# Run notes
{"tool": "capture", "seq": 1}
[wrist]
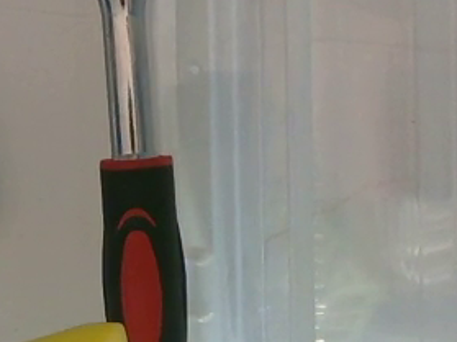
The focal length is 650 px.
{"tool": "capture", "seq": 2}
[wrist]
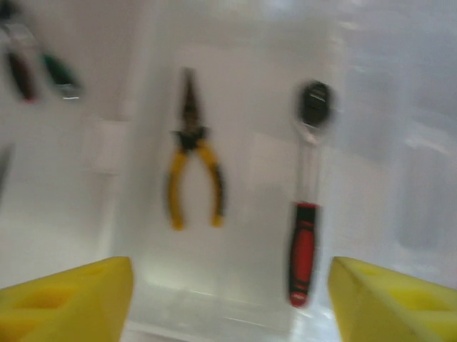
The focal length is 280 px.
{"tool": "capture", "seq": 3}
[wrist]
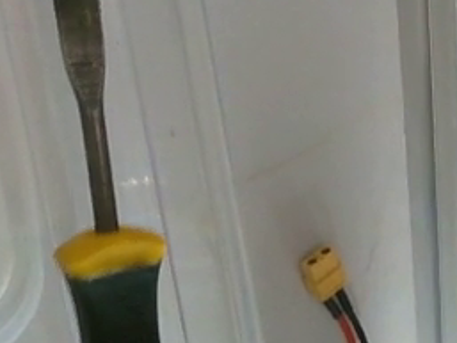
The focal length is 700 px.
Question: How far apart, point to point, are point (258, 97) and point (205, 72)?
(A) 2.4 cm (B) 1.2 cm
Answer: A

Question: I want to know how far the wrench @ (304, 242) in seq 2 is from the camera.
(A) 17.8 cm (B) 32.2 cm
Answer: A

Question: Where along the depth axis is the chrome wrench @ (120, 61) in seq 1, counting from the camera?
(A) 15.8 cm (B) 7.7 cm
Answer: A

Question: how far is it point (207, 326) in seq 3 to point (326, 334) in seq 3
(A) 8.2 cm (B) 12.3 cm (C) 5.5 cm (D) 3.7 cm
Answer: C

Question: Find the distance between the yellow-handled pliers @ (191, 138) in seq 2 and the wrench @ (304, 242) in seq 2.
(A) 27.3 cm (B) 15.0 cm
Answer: B

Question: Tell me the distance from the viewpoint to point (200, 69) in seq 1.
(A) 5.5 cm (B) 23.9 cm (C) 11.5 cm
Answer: B

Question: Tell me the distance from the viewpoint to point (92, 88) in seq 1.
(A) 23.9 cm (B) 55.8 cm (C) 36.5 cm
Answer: A

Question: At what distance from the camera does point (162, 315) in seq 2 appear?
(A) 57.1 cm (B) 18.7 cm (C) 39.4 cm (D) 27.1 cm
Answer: D

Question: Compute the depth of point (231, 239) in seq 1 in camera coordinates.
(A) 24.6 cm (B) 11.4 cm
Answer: A

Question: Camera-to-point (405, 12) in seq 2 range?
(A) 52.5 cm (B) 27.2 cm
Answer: B

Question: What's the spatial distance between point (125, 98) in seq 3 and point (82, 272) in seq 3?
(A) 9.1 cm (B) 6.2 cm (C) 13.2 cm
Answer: C

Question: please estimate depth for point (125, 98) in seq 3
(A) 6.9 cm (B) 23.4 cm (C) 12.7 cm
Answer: B

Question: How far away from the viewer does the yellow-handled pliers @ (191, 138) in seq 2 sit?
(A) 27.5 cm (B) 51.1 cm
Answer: A

